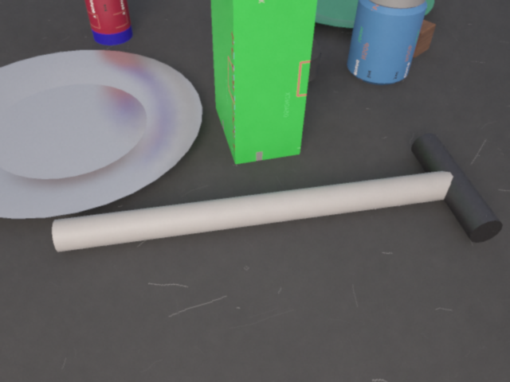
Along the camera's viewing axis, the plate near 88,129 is 18.5 inches out.
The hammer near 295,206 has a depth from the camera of 14.8 inches.
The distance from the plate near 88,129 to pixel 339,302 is 11.7 inches.
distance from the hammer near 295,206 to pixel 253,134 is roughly 3.3 inches
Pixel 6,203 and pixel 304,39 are 10.8 inches apart.
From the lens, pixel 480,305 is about 13.4 inches away.
